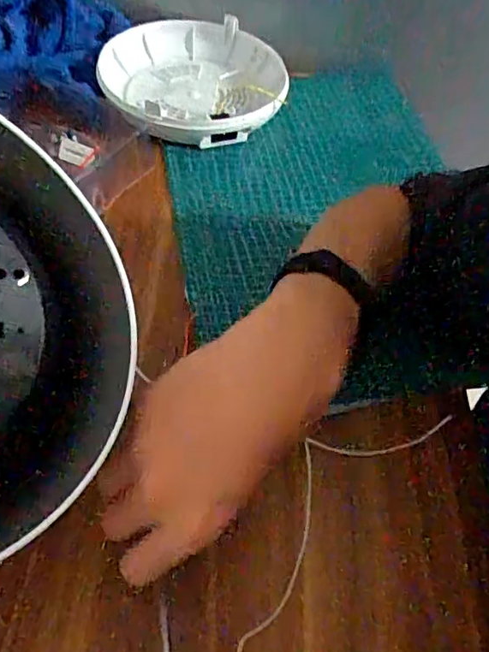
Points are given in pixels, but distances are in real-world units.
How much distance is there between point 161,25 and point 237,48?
0.095 meters

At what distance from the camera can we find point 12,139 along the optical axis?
248 mm

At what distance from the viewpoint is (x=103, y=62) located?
0.634 m

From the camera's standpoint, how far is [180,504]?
25.4 centimetres

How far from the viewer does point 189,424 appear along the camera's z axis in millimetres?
264

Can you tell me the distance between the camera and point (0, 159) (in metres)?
0.250

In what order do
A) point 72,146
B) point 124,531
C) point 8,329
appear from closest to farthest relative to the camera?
1. point 8,329
2. point 124,531
3. point 72,146

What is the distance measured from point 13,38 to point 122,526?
529 mm

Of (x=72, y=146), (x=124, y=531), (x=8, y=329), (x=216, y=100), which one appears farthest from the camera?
(x=216, y=100)

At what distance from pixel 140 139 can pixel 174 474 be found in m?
0.407

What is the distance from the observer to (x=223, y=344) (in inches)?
10.72

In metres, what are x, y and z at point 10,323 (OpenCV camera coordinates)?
(-0.107, -0.001, 0.251)

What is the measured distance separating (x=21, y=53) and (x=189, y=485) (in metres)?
0.531

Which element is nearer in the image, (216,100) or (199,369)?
(199,369)

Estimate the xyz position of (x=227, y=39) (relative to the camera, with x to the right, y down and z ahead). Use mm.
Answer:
(-20, -342, 654)

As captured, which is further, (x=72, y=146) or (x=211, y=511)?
(x=72, y=146)

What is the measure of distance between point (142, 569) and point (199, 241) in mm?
297

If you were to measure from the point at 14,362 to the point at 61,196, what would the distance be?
81 mm

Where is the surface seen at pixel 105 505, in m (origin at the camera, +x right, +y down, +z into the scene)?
(-0.074, 0.096, 0.293)

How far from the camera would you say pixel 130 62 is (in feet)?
2.143

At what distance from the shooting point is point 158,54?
0.663 meters

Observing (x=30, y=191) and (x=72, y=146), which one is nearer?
(x=30, y=191)

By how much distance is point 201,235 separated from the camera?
495 millimetres
